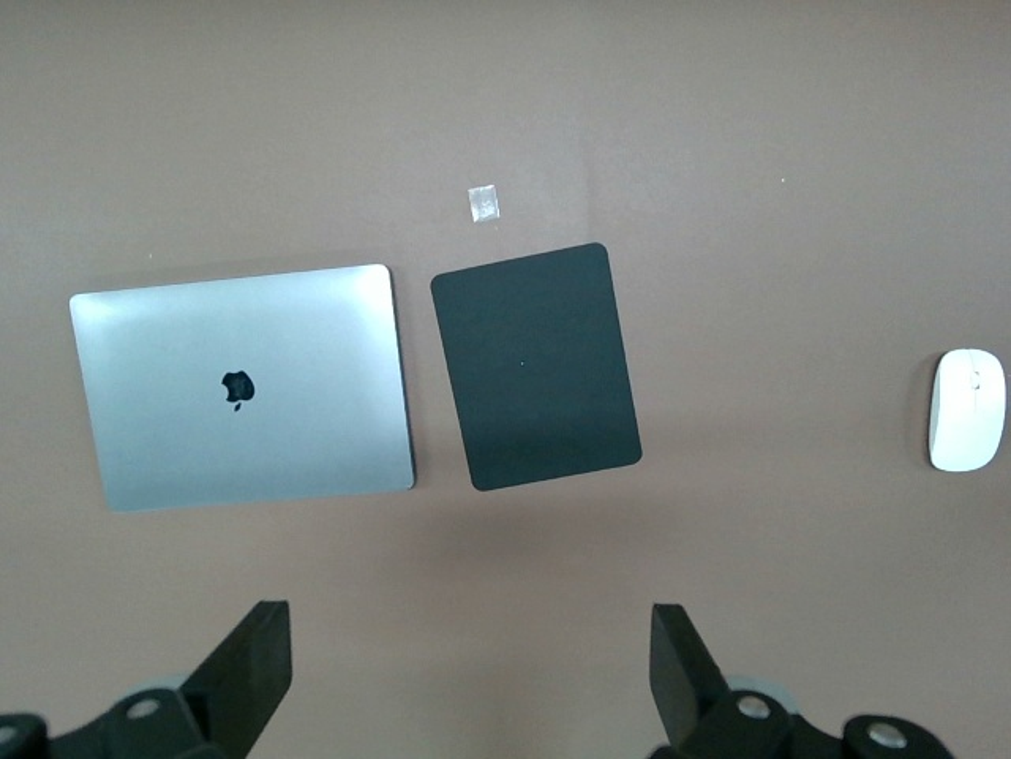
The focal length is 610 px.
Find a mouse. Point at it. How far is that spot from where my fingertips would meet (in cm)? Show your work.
Where the fingertips would meet: pixel (472, 618), depth ≈ 16.4 cm
Mouse: pixel (970, 394), depth ≈ 53.6 cm
Forward = object depth − fingertip depth = 53.6 − 16.4 = 37.2 cm
Right of the fingertips ≈ 41.7 cm
Down from the fingertips ≈ -5.5 cm
Total distance = √(forward² + right² + down²) = √(37.2² + 41.7² + (-5.5)²) = 56.2 cm
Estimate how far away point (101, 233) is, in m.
0.56
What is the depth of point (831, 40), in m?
0.51
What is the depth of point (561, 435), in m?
0.57
